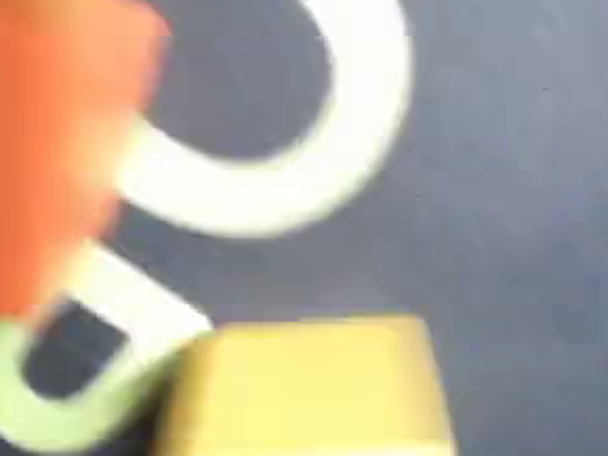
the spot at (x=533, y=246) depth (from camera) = 9.3cm
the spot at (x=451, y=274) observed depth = 9.6cm
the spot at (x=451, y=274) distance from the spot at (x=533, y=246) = 1.1cm
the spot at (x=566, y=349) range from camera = 9.8cm
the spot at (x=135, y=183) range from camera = 9.5cm
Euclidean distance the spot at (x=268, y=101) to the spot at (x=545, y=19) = 3.4cm
